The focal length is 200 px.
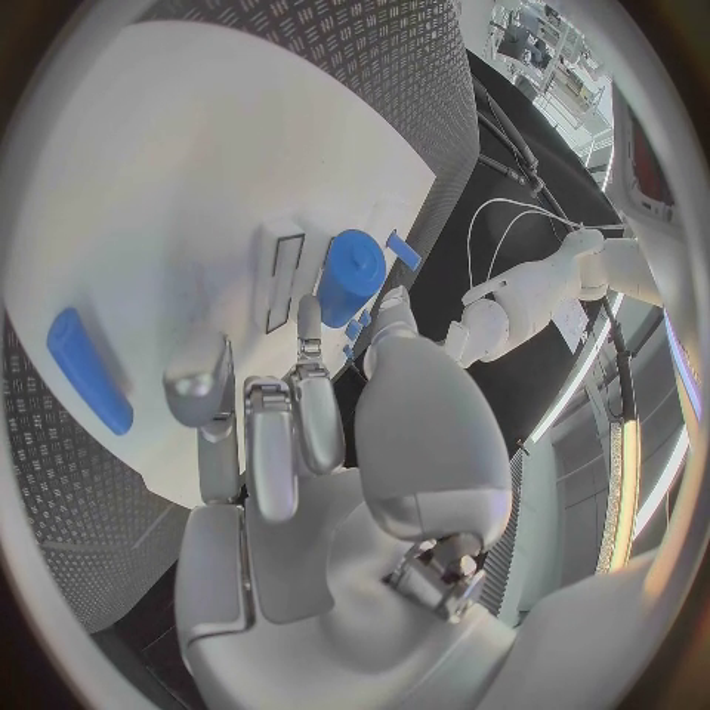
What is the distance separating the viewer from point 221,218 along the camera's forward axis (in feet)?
0.222

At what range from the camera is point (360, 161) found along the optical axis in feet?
0.367

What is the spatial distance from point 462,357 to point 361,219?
0.779 ft

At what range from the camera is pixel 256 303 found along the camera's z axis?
11.5 centimetres

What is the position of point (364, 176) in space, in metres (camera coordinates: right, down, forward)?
(0.012, -0.104, 0.125)

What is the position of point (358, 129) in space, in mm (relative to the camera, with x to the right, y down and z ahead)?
(6, -109, 92)

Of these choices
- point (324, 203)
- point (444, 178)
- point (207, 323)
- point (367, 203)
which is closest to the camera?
point (207, 323)

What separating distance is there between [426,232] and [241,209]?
1.299ft

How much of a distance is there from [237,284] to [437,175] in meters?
0.296

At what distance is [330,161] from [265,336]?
10.6cm

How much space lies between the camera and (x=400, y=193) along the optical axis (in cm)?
18.1

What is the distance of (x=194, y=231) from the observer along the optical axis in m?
0.061

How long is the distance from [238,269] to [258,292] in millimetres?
19

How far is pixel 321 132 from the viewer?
0.256 ft

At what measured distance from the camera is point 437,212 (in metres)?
0.345

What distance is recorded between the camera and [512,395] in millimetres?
865

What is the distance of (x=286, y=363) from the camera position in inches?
7.88

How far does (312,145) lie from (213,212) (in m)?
0.056

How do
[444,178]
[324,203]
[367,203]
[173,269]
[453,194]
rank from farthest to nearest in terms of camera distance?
[453,194]
[444,178]
[367,203]
[324,203]
[173,269]

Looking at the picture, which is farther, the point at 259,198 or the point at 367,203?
the point at 367,203

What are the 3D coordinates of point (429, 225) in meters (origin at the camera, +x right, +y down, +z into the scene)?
(0.164, -0.208, 0.355)

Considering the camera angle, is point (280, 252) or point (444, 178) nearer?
point (280, 252)
